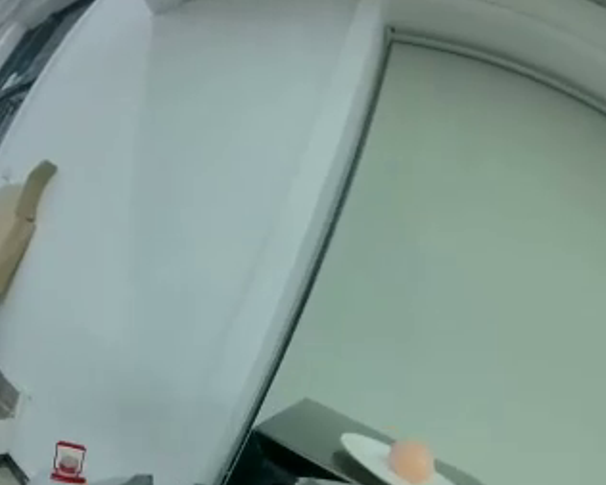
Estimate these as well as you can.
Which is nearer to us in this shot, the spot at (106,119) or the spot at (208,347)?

the spot at (208,347)

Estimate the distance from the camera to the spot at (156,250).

about 88.6 cm

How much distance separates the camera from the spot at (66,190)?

about 111.6 cm

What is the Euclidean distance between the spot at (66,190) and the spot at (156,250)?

about 72.2 cm

